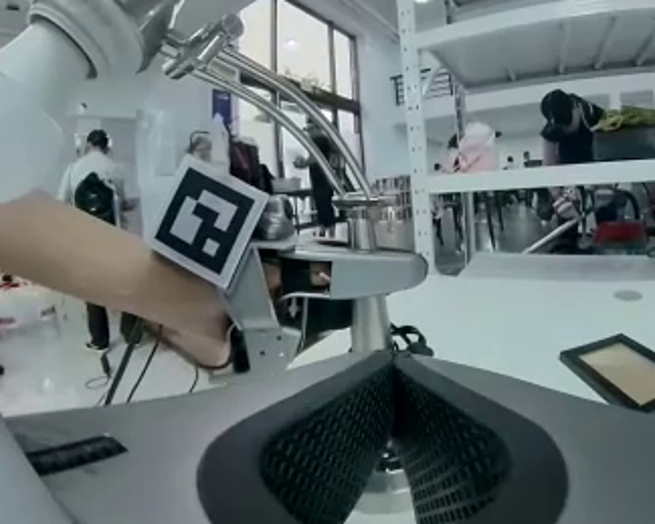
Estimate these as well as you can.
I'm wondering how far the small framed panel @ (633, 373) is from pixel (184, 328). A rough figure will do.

Around 18 inches.

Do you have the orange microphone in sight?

No

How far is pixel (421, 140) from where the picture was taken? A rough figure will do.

About 29 inches.

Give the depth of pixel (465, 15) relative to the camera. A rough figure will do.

Pixel (465, 15) sits about 39 inches away.

